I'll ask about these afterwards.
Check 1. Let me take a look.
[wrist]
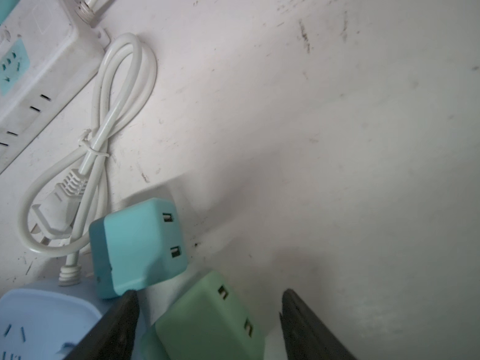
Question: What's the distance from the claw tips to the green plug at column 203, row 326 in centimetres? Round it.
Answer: 1

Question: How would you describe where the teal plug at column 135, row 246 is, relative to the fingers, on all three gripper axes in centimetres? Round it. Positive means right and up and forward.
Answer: (-4, +1, +2)

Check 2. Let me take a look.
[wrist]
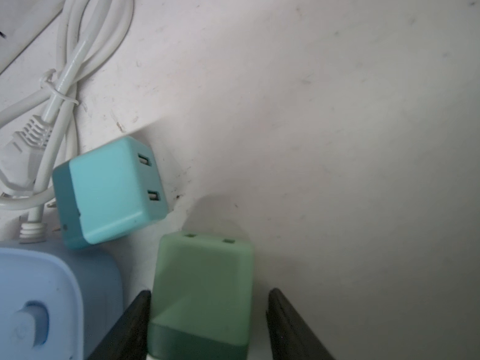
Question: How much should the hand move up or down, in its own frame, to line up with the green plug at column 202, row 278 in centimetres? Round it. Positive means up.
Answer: +2

